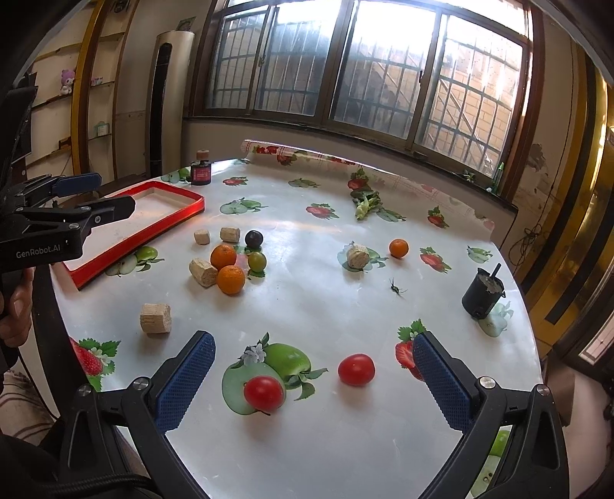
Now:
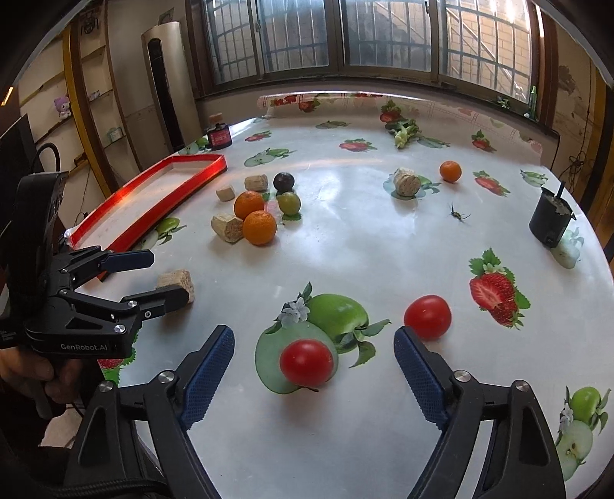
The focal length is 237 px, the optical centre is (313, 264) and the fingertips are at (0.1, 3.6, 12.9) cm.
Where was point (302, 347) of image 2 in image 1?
[261, 381]
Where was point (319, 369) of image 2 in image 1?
[273, 399]
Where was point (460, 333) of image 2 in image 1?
[382, 384]
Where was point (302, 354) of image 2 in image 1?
[261, 386]
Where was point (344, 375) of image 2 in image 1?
[290, 406]
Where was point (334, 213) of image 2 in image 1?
[293, 276]
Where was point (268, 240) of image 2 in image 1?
[236, 291]
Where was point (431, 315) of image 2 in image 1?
[359, 369]
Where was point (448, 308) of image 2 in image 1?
[373, 365]
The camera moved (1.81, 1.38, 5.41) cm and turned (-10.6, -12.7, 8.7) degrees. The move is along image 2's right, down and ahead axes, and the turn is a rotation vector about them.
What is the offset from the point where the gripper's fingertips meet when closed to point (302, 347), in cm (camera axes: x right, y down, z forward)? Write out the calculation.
Match in image 1: (261, 381)
Lens distortion: too large to triangulate
Depth by eye ~ 13.1 cm
Right of the camera ~ -0.6 cm
Down from the camera ~ 4.8 cm
From the fingertips = (right, down, depth) - fingertips = (-0.6, 4.8, 13.1) - (0.1, 3.6, 12.9) = (-0.7, 1.2, 0.2) cm
If I closed now, would that point be between the fingertips? maybe
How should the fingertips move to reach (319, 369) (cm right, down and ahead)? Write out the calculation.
Match in image 1: (273, 399)
Lens distortion: too large to triangulate
Depth by eye ~ 12.5 cm
Right of the camera ~ 0.3 cm
Down from the camera ~ 6.0 cm
From the fingertips = (right, down, depth) - fingertips = (0.3, 6.0, 12.5) - (0.1, 3.6, 12.9) = (0.2, 2.4, -0.4) cm
If I closed now, would that point be between the fingertips? no
